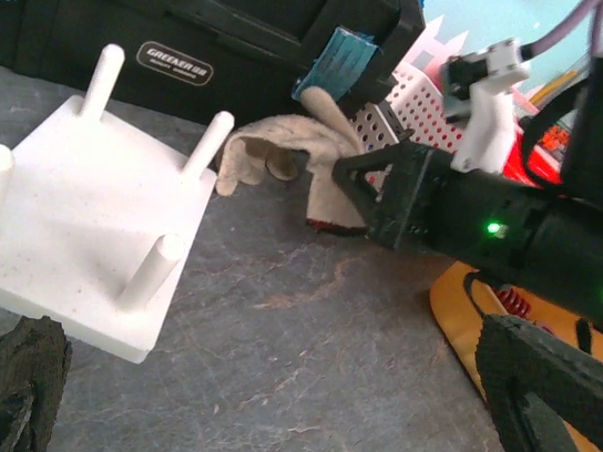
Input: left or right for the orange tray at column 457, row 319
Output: Right.
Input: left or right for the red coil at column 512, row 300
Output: Right.
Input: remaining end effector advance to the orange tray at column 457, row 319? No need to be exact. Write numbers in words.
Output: Twenty-two centimetres.
